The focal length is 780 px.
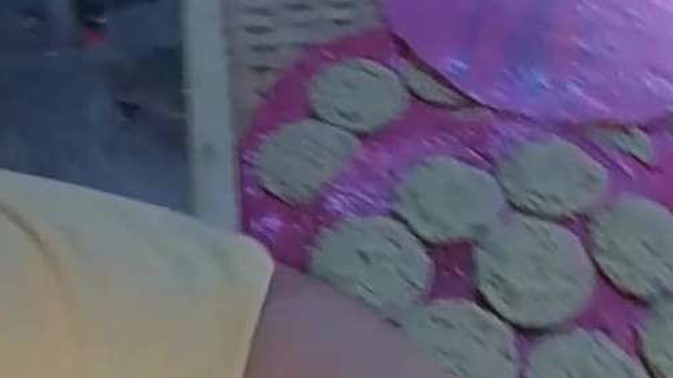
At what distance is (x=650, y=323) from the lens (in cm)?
49.5

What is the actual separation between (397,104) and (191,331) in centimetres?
36.7

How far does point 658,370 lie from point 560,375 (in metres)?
0.07

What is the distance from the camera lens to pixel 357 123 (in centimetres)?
63.4

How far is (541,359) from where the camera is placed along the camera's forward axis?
1.581ft

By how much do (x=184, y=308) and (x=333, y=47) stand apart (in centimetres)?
42.0

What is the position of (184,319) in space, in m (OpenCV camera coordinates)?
(-0.059, 0.051, 0.317)

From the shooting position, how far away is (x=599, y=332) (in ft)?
1.62

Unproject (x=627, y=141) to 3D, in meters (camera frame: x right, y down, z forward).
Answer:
(0.236, -0.039, 0.609)

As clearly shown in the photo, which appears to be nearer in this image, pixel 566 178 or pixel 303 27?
pixel 566 178

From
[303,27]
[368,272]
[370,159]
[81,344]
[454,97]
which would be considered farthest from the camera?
[303,27]

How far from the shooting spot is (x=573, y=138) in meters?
0.61

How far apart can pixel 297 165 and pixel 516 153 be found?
17.0 cm

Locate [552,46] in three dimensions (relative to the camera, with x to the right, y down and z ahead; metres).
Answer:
(0.205, -0.136, 0.721)

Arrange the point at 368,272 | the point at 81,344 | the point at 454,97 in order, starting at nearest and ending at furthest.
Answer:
1. the point at 81,344
2. the point at 368,272
3. the point at 454,97

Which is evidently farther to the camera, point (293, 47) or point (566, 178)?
point (293, 47)

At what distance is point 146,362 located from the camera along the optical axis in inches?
12.09

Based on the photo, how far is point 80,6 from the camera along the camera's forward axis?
251.9cm

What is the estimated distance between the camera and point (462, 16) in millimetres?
743

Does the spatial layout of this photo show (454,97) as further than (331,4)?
No

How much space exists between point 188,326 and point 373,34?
444 millimetres

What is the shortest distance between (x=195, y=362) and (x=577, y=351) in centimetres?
26.7

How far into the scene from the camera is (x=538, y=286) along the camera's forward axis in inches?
20.13
